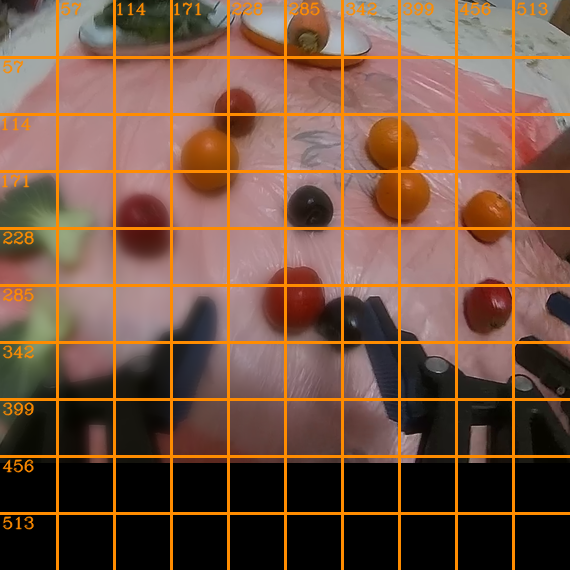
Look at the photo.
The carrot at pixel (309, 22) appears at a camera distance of 28.4 cm.
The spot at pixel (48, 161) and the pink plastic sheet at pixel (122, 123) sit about 6.2 cm from each other.
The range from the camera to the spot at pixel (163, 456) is 11.2 cm.
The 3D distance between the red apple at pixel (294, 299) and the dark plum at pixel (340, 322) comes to 2.8 cm.
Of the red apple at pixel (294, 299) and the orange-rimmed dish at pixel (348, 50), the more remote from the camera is the orange-rimmed dish.
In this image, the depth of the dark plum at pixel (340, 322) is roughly 15.4 cm.
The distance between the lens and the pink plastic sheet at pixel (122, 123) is 19.8 cm.
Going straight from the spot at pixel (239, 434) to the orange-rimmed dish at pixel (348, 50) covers 39.7 cm.
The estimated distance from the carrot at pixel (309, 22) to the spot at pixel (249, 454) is 37.3 cm.
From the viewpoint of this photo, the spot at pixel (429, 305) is 17.8 cm away.
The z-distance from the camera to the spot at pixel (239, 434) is 12.6 cm.
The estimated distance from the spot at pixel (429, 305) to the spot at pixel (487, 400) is 12.1 cm.
